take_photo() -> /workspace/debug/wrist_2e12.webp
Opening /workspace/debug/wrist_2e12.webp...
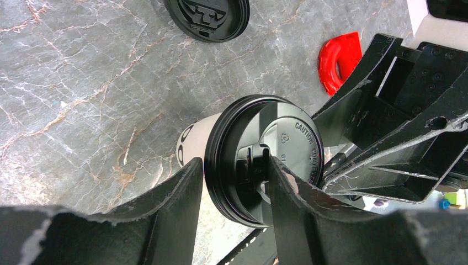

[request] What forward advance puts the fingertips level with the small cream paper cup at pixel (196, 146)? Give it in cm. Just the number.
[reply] 2.2
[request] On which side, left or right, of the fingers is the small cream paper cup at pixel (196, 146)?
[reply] left
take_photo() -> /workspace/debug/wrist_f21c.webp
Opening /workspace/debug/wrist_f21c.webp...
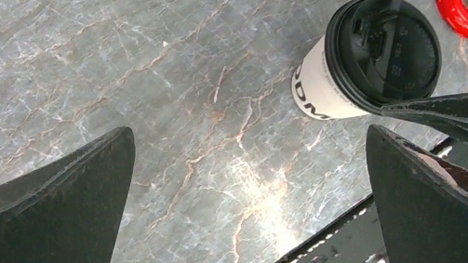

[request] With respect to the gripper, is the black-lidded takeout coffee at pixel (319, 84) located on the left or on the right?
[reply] right
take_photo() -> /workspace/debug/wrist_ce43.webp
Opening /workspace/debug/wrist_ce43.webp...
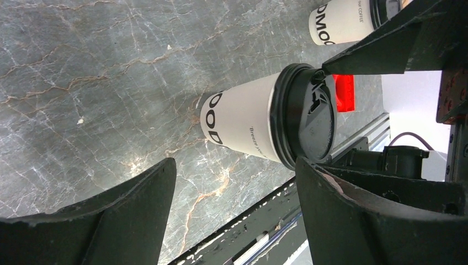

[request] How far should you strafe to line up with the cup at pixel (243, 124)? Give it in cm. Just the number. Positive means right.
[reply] +0.7
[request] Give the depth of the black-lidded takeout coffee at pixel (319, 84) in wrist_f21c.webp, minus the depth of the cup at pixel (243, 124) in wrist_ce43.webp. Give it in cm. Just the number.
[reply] 10.5
